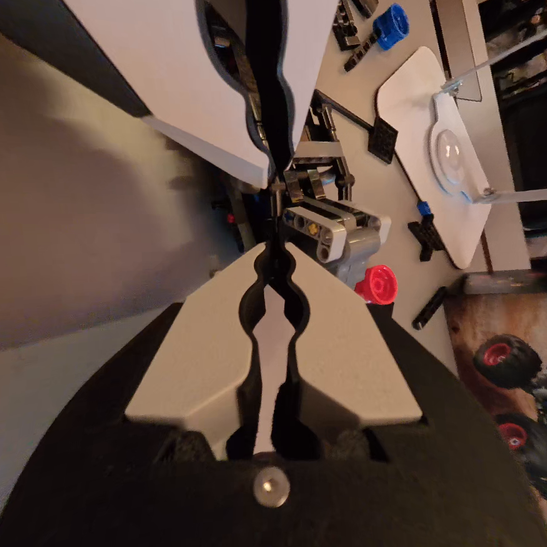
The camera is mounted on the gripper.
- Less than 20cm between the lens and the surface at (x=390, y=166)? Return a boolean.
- False
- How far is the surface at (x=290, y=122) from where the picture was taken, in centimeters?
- 10.1cm
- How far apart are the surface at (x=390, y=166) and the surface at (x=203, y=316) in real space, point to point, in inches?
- 10.8in
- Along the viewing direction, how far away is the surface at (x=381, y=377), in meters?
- 0.072m
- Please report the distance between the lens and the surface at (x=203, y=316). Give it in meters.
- 0.089m
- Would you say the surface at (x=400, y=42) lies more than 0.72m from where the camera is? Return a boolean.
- False
